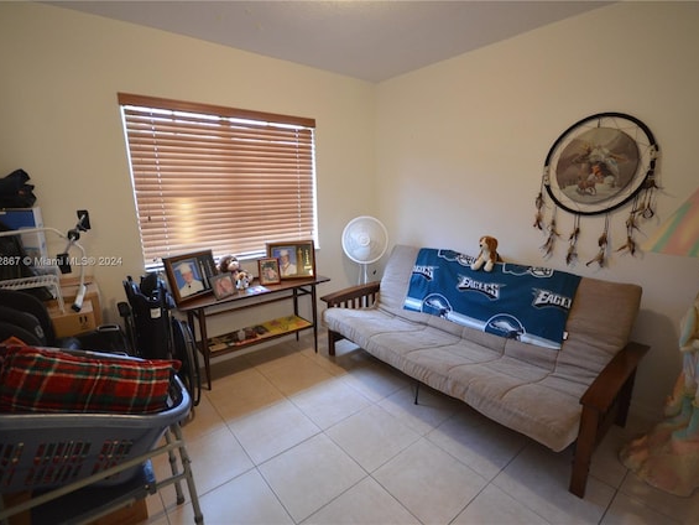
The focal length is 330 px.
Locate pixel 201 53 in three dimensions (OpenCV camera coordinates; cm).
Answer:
(-103, -146, 233)

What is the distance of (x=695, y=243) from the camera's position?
1260 mm

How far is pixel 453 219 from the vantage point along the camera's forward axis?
2778 mm

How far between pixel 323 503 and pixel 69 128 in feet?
8.16

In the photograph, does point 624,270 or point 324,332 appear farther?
point 324,332

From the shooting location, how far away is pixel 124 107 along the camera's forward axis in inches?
84.4

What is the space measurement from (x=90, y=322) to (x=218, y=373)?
1.00m

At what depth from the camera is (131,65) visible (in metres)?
2.12

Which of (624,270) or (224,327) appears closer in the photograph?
(624,270)

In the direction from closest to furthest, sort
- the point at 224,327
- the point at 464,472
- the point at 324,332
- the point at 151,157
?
the point at 464,472 < the point at 151,157 < the point at 224,327 < the point at 324,332

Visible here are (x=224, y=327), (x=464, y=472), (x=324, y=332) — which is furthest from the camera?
(x=324, y=332)

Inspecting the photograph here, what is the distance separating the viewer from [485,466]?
164 cm

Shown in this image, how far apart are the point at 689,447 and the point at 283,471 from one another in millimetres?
1921

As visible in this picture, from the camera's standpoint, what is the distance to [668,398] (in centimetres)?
161

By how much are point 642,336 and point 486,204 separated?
1.28m

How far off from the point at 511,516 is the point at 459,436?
486mm

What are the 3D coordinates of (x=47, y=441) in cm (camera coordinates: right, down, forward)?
(-83, 50, 94)

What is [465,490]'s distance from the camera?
151 cm

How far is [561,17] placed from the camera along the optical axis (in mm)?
1962

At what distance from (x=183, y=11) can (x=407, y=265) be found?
2285 mm

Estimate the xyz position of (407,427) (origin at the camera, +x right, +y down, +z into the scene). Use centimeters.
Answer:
(35, 98, 194)

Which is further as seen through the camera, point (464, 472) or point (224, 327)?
point (224, 327)

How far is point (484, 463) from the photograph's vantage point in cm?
166
